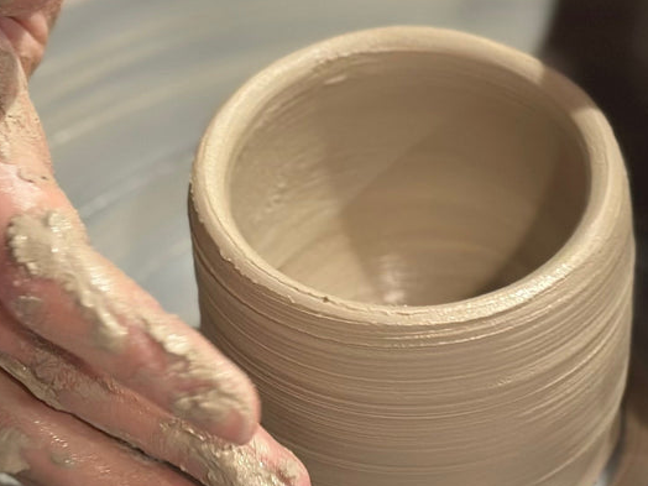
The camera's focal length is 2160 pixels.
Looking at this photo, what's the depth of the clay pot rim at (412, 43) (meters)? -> 0.473 meters
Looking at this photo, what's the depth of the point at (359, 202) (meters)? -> 0.512 meters
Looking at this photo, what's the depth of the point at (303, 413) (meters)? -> 0.427 meters
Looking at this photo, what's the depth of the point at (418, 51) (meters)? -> 0.474 meters
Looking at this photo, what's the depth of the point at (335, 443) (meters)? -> 0.428 meters
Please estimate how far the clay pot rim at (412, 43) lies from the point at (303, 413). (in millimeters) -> 93 millimeters
